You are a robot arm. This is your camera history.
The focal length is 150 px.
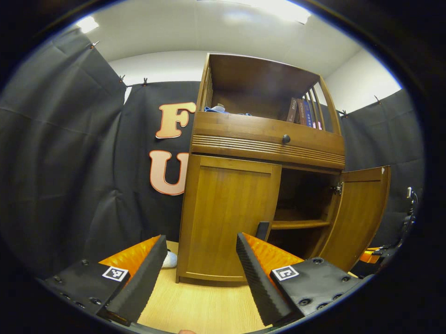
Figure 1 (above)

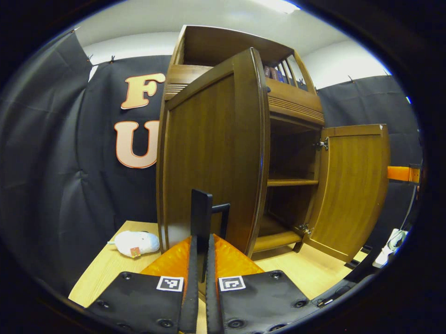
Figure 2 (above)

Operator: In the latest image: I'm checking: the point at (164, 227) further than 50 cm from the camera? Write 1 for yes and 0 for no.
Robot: 0
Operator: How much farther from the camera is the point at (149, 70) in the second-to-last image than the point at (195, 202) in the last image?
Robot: 87.0 cm
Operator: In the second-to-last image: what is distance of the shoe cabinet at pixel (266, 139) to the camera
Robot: Approx. 44.5 cm
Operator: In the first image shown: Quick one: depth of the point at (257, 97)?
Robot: Approx. 88.3 cm
